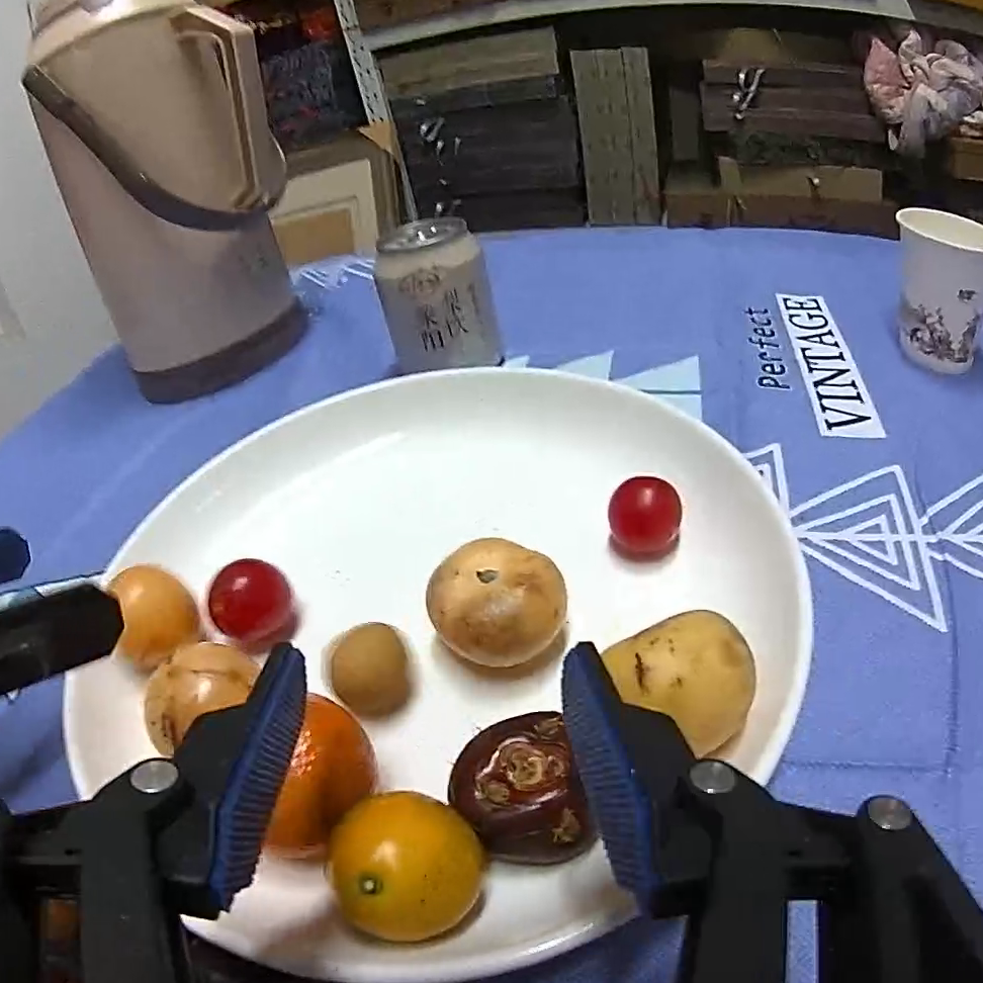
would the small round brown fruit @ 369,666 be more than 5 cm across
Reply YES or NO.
NO.
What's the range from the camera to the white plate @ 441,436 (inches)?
About 11.4 in.
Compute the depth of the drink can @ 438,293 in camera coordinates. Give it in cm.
About 32.3 cm.
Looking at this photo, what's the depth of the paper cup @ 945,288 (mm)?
About 236 mm.
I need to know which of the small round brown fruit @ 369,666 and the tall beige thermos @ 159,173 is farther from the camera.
The tall beige thermos.
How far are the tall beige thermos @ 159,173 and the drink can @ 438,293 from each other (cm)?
About 21.9 cm.
